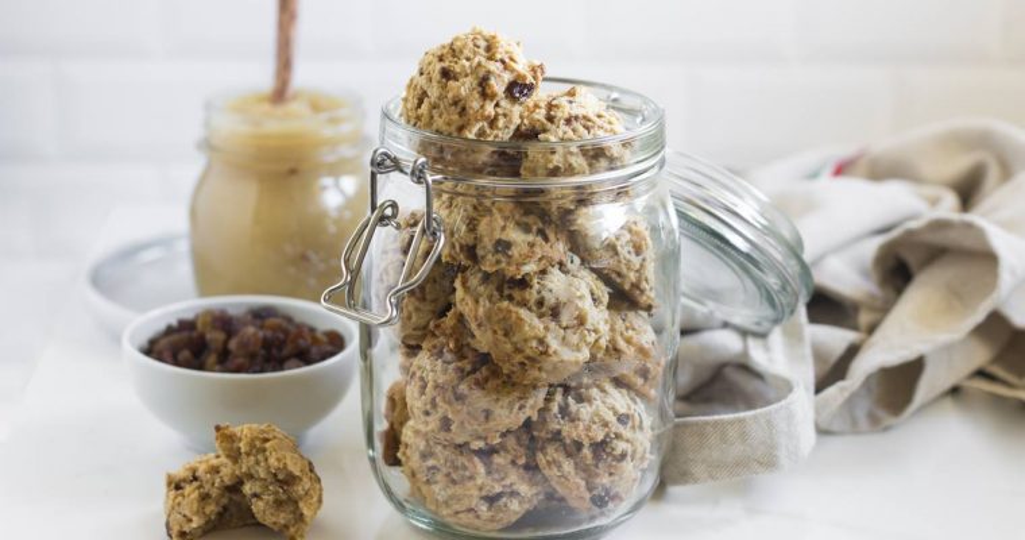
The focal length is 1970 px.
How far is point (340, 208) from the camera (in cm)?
89.8
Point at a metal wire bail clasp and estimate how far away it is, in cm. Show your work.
Pixel: (367, 235)
Edges: (359, 321), (417, 158)
Size in pixels = sqrt((417 - 359)**2 + (321 - 158)**2) = 173 px
True size ~ 6.2 cm
Distance from the camera = focal length * true size / size in pixels = 1970 * 6.2 / 173 = 70.6 cm
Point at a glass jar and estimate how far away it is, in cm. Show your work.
Pixel: (277, 193)
Edges: (239, 293), (314, 93)
Size in pixels = sqrt((314 - 239)**2 + (293 - 93)**2) = 214 px
True size ~ 9.6 cm
Distance from the camera = focal length * true size / size in pixels = 1970 * 9.6 / 214 = 88.4 cm
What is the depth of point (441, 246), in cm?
68.5
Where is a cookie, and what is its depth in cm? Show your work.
Pixel: (536, 320)
Edges: (456, 305), (607, 330)
Size in pixels = sqrt((607 - 456)**2 + (330 - 305)**2) = 153 px
True size ~ 5.3 cm
Distance from the camera = focal length * true size / size in pixels = 1970 * 5.3 / 153 = 68.2 cm
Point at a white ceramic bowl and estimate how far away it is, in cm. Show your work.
Pixel: (238, 390)
Edges: (130, 377), (351, 374)
Size in pixels = sqrt((351 - 130)**2 + (377 - 374)**2) = 221 px
True size ~ 8.7 cm
Distance from the camera = focal length * true size / size in pixels = 1970 * 8.7 / 221 = 77.6 cm
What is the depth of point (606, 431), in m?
0.699
